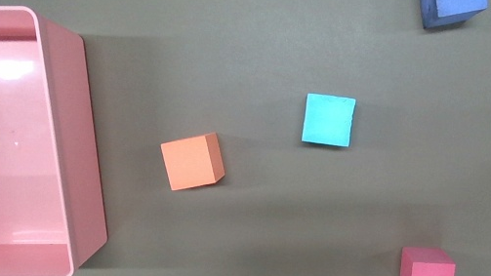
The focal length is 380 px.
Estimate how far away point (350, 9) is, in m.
0.497
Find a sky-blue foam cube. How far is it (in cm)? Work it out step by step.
Location: (329, 113)
Opposite edges: (325, 143), (331, 96)
Size in the image = √((331 - 325)² + (143 - 96)²) = 47 px
Real size ≈ 5.9 cm
Depth = focal length · real size / size in the image = 380 · 5.9 / 47 = 47.7 cm
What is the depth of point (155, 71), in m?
0.517
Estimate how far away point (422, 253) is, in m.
0.542
